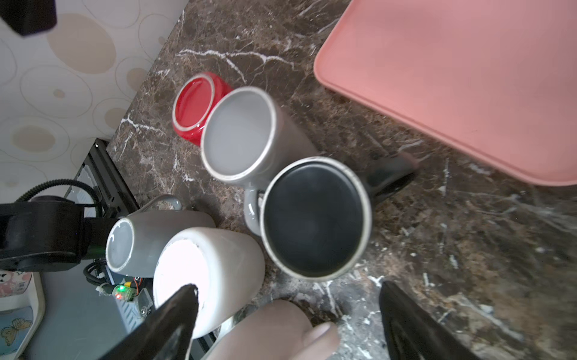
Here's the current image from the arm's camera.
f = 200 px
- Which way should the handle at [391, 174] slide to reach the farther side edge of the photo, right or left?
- left
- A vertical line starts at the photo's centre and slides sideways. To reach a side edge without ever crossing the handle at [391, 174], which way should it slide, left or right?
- left
